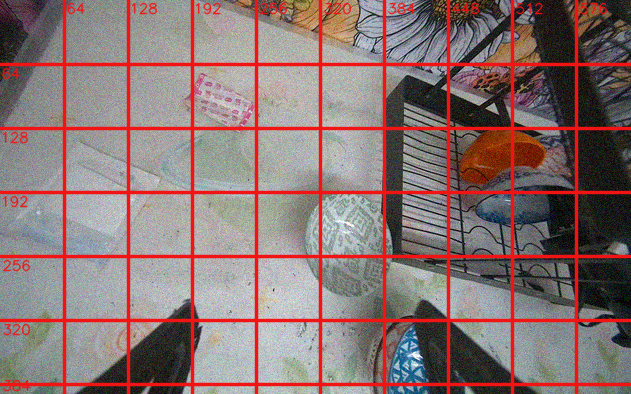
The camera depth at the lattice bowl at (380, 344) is 24 cm.
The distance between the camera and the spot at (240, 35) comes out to 38 cm.
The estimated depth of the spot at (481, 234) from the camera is 39 cm.
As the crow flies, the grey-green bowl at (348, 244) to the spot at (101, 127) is 36 cm.
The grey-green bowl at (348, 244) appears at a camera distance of 32 cm.
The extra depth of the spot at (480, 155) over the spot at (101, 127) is 11 cm.
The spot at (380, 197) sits 37 cm from the camera.
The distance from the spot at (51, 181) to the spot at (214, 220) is 18 cm.
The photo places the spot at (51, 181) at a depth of 25 cm.
